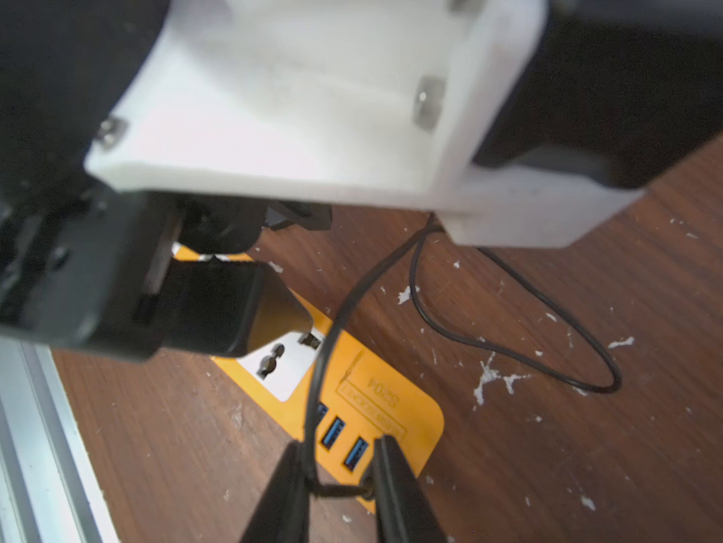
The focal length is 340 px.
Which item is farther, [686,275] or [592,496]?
[686,275]

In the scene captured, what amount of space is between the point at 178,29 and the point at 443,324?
165mm

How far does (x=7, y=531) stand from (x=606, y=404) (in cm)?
32.3

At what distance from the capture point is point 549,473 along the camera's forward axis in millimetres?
163

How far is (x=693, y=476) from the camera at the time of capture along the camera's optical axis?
0.527 feet

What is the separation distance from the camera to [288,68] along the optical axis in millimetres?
52

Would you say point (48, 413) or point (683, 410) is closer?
point (683, 410)

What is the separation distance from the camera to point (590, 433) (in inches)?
6.59

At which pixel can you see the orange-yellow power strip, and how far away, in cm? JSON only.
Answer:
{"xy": [413, 405], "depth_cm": 14.8}

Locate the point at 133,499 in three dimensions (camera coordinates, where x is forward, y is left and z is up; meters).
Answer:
(0.171, 0.124, -0.115)

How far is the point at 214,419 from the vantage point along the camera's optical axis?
7.11 inches

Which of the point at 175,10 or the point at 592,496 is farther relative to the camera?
the point at 592,496

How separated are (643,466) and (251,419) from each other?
182mm

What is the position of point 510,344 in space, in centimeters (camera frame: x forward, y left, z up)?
(18.1, -7.4, -3.4)

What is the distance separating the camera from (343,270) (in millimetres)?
200

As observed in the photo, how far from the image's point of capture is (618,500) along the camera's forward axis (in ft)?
0.521

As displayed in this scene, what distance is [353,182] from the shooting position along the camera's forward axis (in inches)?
2.00

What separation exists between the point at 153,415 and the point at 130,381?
0.026m
